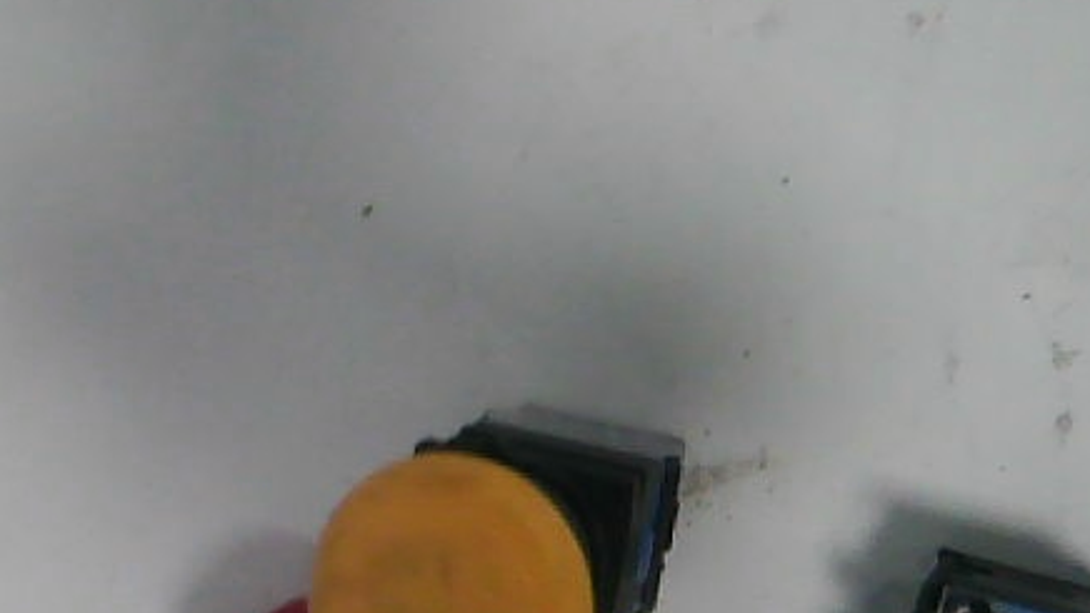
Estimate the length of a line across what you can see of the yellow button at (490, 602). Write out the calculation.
Actual size: about 4.0 cm
Endpoints: (311, 602), (591, 602)
Size in the image = 591 - 311 = 280 px
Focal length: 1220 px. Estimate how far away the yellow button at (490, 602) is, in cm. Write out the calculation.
Distance = focal length * actual size / size in the image = 1220 * 4.0 / 280 = 17.4 cm
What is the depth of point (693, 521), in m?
0.234
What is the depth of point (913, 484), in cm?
22.3
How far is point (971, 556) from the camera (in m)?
0.220
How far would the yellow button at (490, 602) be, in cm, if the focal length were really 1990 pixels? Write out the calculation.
Distance = focal length * actual size / size in the image = 1990 * 4.0 / 280 = 28.4 cm
